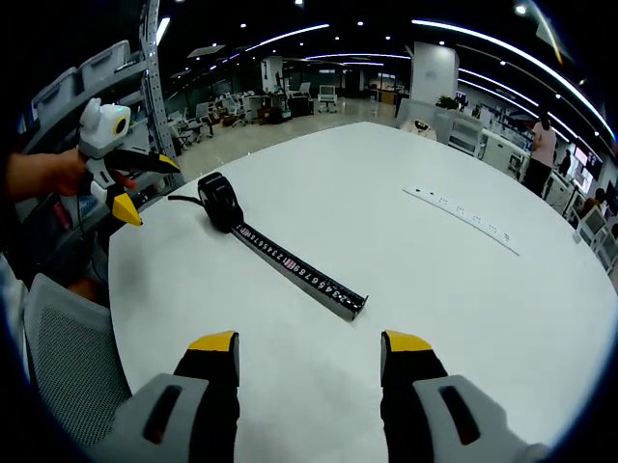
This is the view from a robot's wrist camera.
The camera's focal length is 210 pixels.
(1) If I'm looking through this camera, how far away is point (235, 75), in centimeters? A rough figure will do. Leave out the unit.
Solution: 410
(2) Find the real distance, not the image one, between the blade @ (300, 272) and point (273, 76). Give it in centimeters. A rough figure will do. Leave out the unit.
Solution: 634
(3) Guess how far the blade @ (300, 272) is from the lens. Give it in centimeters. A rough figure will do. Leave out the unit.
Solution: 24
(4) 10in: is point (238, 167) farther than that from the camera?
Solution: Yes
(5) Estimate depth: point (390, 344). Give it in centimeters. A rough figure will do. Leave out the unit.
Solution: 8
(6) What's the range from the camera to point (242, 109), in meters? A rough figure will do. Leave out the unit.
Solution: 4.07
